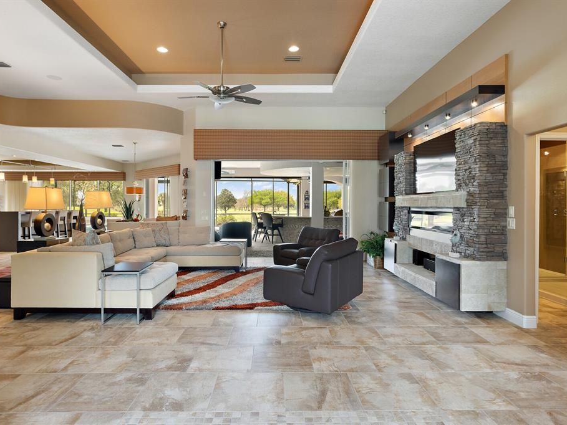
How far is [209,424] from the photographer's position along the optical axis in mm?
2084

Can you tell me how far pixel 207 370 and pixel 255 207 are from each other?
13139 millimetres

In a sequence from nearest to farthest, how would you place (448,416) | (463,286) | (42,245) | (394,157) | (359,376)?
1. (448,416)
2. (359,376)
3. (463,286)
4. (42,245)
5. (394,157)

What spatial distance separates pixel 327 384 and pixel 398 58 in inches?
181

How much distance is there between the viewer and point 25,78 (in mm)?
6255

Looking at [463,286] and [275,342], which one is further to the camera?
[463,286]

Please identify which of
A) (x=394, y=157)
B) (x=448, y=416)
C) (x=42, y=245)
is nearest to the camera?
(x=448, y=416)

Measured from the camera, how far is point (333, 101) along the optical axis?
7563 millimetres

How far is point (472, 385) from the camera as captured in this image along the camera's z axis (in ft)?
8.37

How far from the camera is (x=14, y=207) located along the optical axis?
15.9 metres

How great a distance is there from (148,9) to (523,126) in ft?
14.9

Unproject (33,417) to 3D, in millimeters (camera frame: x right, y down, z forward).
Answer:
(-1450, 1192, 2142)

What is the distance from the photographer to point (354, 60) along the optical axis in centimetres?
543

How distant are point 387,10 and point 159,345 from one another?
409cm

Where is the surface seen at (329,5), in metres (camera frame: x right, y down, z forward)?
(0.57, -2.57, 4.60)

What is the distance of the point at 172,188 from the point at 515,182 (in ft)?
38.2

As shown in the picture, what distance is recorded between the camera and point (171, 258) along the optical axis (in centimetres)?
658

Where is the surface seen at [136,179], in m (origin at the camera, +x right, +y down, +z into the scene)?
(-5.80, -1.29, 14.57)

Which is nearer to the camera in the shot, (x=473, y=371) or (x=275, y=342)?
(x=473, y=371)

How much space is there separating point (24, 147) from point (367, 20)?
26.9 feet

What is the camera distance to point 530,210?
369 centimetres

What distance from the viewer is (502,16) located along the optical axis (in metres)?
4.01

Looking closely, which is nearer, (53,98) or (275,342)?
(275,342)
